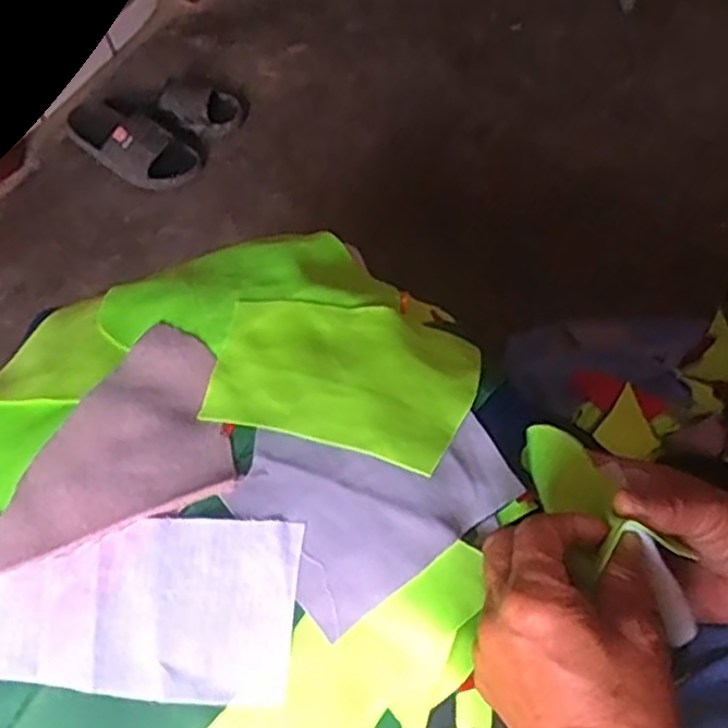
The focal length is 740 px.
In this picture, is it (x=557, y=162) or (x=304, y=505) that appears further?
(x=557, y=162)

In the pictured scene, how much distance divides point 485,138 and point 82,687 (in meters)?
1.33

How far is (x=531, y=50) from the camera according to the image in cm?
151.9

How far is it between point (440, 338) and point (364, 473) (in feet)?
0.39

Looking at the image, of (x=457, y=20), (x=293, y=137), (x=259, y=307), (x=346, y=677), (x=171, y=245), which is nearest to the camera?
(x=346, y=677)

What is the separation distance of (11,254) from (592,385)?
3.041ft

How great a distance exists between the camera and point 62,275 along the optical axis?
3.856 ft

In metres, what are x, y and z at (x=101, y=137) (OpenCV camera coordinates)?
(-0.451, -0.389, 1.278)

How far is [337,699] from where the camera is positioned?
34.5cm

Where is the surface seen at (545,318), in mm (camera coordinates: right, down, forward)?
(356, -89, 1457)

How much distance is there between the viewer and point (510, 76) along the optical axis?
1487mm

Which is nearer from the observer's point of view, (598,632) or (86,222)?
(598,632)

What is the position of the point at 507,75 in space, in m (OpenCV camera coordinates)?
(0.288, -0.580, 1.495)

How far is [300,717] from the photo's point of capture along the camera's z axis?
339 mm

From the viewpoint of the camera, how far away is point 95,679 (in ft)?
1.11

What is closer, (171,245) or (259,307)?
(259,307)

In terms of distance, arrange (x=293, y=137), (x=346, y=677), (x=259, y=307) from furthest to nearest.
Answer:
(x=293, y=137)
(x=259, y=307)
(x=346, y=677)

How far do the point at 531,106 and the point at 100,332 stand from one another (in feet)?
3.94

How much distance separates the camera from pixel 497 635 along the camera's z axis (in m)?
0.30

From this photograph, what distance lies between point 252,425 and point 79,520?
0.315 feet

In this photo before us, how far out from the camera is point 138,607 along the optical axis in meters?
0.35

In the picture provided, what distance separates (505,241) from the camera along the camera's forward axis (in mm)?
1452

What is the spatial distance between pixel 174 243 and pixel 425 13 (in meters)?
0.83
